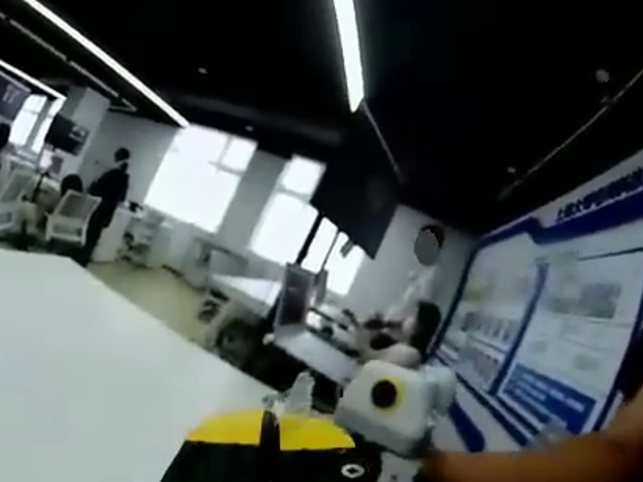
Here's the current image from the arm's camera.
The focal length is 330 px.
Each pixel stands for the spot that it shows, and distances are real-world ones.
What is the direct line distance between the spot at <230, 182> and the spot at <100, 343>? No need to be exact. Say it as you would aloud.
Four hundred sixty-two centimetres
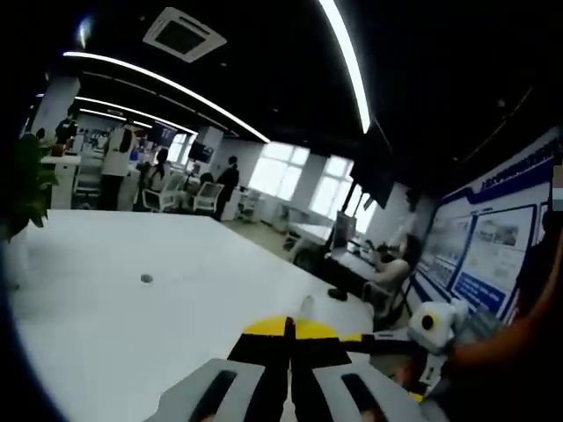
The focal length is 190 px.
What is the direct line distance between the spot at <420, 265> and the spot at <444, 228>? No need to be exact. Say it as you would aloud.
Ninety-one centimetres
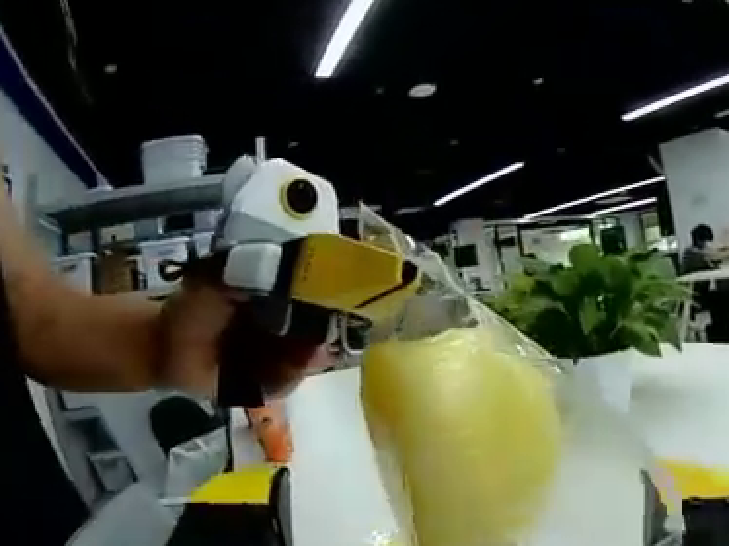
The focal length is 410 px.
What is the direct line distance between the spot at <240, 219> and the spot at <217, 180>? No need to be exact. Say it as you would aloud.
Two hundred six centimetres
